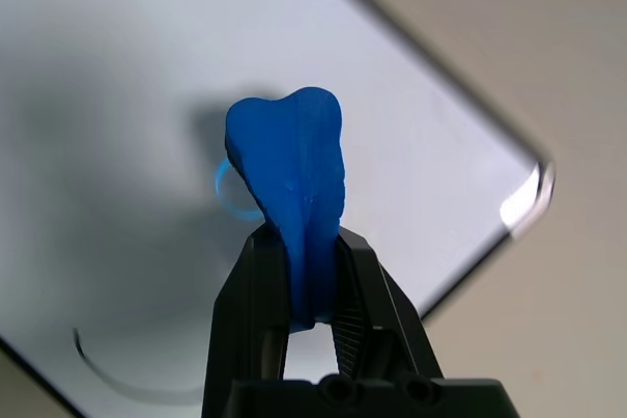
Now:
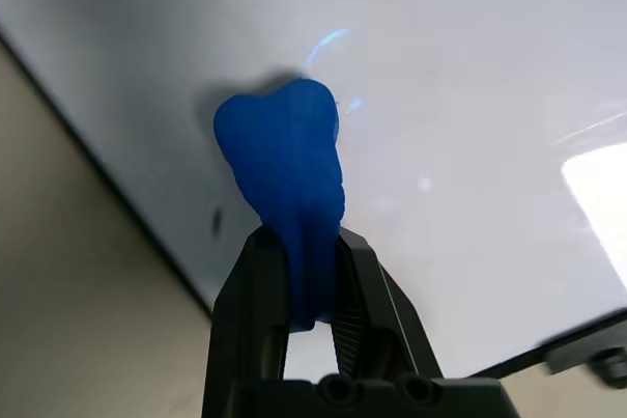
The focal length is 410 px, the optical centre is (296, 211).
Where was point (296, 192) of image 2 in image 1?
moved
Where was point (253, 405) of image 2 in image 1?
on the gripper
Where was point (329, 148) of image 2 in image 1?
on the gripper
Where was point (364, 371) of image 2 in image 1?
on the gripper
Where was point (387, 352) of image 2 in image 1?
on the gripper
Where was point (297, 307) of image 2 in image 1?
on the gripper
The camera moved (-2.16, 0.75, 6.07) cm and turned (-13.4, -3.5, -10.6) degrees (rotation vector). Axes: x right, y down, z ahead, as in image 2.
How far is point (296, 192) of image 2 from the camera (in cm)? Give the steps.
Same point in image 1: it moved, so can't triangulate
Depth: about 10.9 cm
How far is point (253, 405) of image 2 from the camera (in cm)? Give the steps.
Same point in image 1: it moves with the camera, so can't triangulate
Depth: about 6.1 cm
